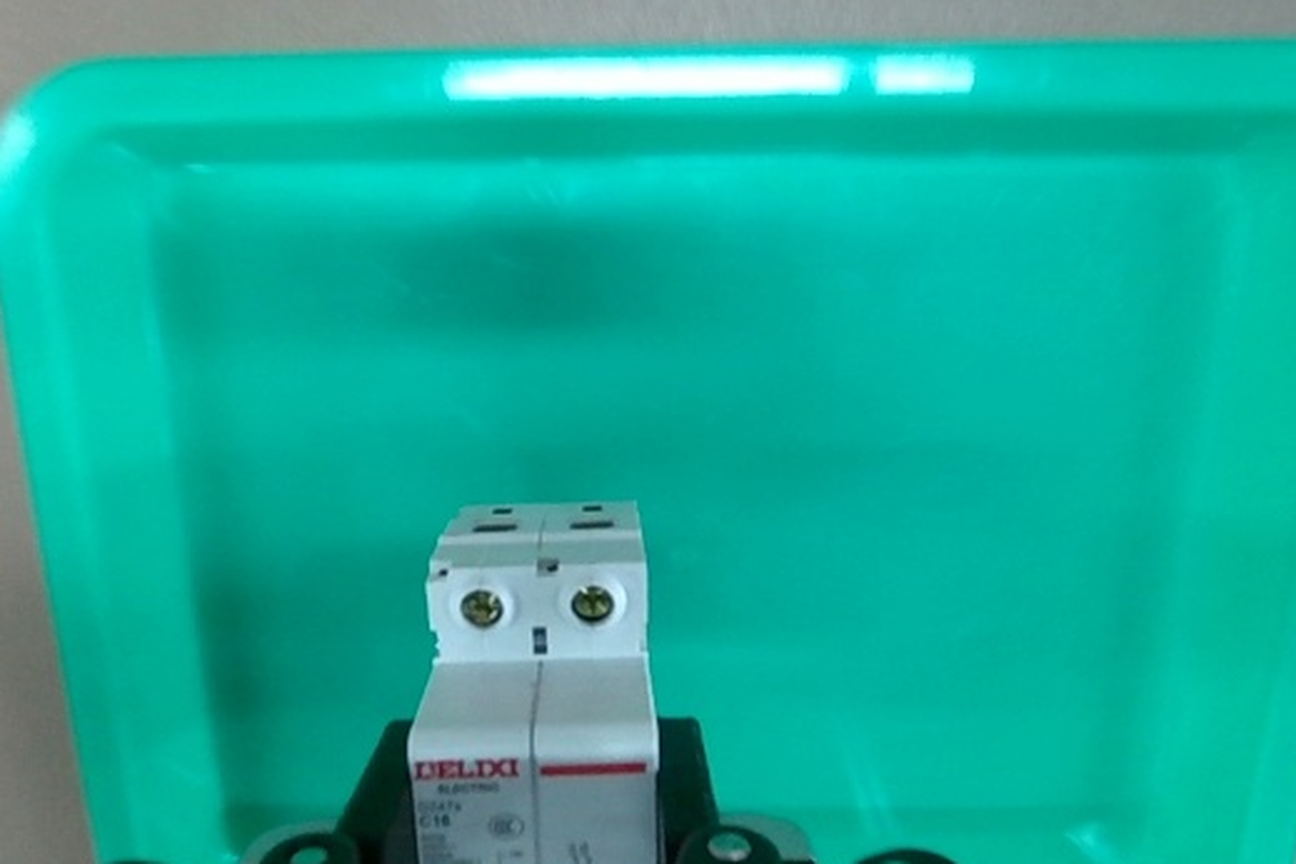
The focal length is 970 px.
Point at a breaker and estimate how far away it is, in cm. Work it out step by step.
Location: (535, 740)
Edge pixels: (410, 764), (657, 747)
Size in the image = √((657 − 410)² + (764 − 747)²) = 248 px
Actual size ≈ 3.5 cm
Depth = focal length × actual size ÷ size in the image = 970 × 3.5 ÷ 248 = 13.7 cm
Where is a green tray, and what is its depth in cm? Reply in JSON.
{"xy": [975, 363], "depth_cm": 25.6}
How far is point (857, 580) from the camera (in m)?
0.273
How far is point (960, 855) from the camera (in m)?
0.296
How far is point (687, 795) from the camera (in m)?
0.132
